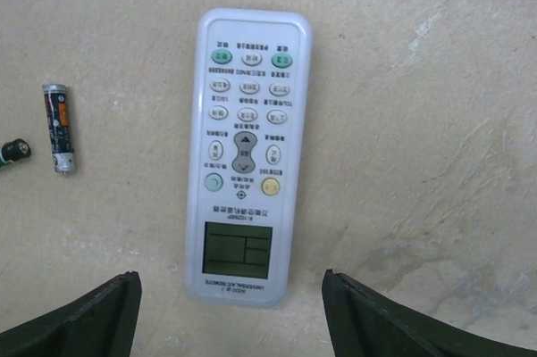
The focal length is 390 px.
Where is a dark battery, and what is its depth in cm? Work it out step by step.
Position in the image: (54, 91)
Opposite edges: (54, 84), (65, 174)
Size in pixels = √((65 − 54)² + (174 − 84)²) = 91 px
Physical size ≈ 4.3 cm
Depth = focal length × physical size ÷ size in pixels = 390 × 4.3 ÷ 91 = 18.4 cm
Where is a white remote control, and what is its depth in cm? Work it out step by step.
Position in the image: (254, 42)
Opposite edges: (190, 153), (298, 161)
Size in pixels = √((298 − 190)² + (161 − 153)²) = 108 px
Physical size ≈ 4.7 cm
Depth = focal length × physical size ÷ size in pixels = 390 × 4.7 ÷ 108 = 17.0 cm
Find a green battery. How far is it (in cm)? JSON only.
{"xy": [12, 152], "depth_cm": 18.8}
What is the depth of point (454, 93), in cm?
18.0
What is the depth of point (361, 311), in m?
0.11
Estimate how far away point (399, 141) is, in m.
0.18
